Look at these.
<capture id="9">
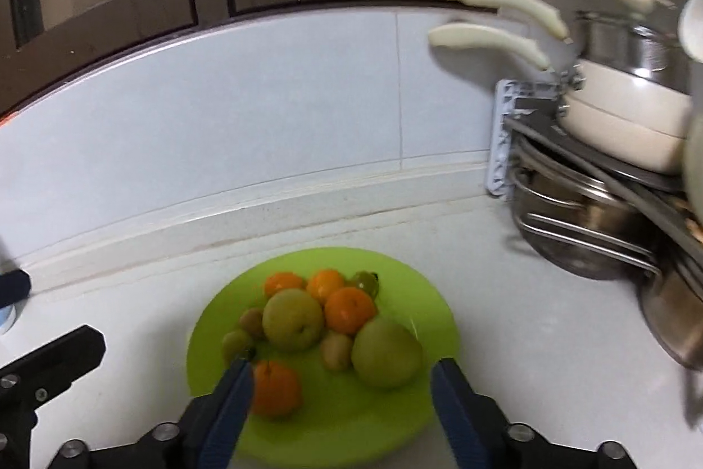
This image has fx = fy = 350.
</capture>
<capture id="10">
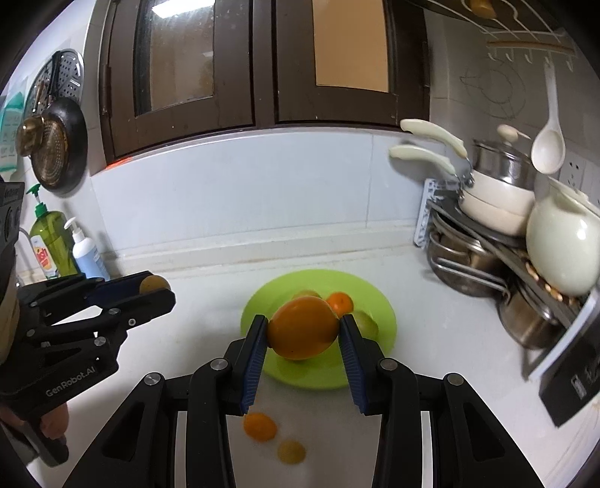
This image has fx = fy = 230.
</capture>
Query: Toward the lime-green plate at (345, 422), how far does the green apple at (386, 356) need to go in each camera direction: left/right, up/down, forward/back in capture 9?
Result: left: 2.7 centimetres / down: 4.8 centimetres / back: 0.1 centimetres
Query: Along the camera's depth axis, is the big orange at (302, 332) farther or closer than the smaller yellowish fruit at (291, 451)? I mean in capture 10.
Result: closer
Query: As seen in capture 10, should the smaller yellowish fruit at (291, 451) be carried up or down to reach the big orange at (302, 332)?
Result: up
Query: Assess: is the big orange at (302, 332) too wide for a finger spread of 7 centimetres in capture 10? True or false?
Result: false
